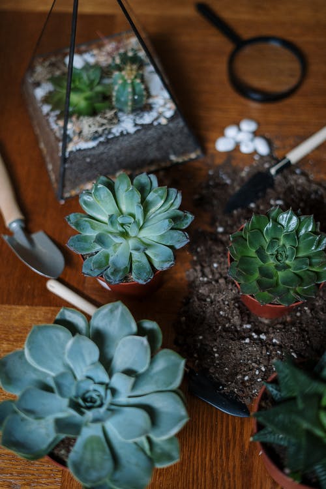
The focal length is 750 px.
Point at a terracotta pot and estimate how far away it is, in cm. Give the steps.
Pixel: (265, 308)
Edge pixels: (227, 263), (284, 315)
Apparent size = √((284 − 227)² + (315 − 263)²) = 77 px
True size ≈ 6.3 cm
Depth = focal length × true size ÷ apparent size = 750 × 6.3 ÷ 77 = 61.4 cm
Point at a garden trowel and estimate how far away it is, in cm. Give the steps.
Pixel: (195, 379)
Edge pixels: (48, 281), (248, 416)
Apparent size = √((248 − 48)² + (416 − 281)²) = 241 px
True size ≈ 19.2 cm
Depth = focal length × true size ÷ apparent size = 750 × 19.2 ÷ 241 = 59.8 cm
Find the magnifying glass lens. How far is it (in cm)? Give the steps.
Pixel: (266, 68)
Edge pixels: (232, 62), (301, 72)
Apparent size = √((301 − 232)² + (72 − 62)²) = 70 px
True size ≈ 7.1 cm
Depth = focal length × true size ÷ apparent size = 750 × 7.1 ÷ 70 = 76.1 cm
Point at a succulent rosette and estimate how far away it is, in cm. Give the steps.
Pixel: (129, 227)
Edge pixels: (68, 246), (188, 212)
Apparent size = √((188 − 68)² + (246 − 212)²) = 125 px
True size ≈ 9.7 cm
Depth = focal length × true size ÷ apparent size = 750 × 9.7 ÷ 125 = 58.2 cm
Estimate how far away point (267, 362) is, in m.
0.61
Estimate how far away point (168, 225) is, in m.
0.57
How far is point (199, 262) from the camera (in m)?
0.66
